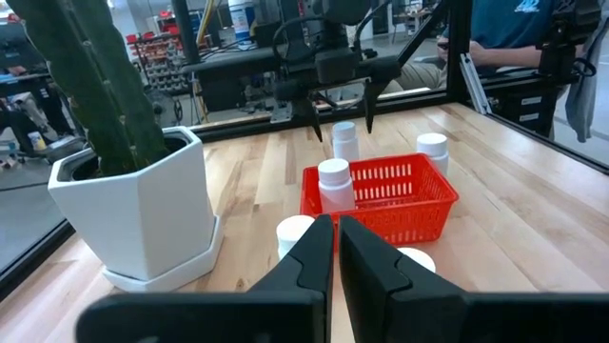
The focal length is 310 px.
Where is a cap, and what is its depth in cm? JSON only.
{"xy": [432, 142], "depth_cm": 38.9}
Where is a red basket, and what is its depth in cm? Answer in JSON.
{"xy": [387, 182], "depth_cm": 40.6}
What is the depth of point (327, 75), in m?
0.40
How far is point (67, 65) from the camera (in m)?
0.25
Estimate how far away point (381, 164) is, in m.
0.40
